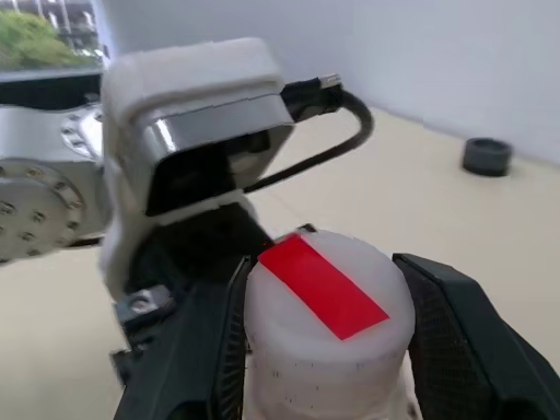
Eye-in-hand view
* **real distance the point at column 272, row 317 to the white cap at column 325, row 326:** 1.1 cm
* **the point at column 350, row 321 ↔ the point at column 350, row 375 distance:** 1.0 cm
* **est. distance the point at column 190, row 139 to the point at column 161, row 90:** 1.4 cm
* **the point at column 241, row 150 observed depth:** 12.0 cm
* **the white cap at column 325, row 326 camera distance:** 8.2 cm
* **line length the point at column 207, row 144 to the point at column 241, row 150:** 1.4 cm
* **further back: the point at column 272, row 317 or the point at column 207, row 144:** the point at column 207, row 144
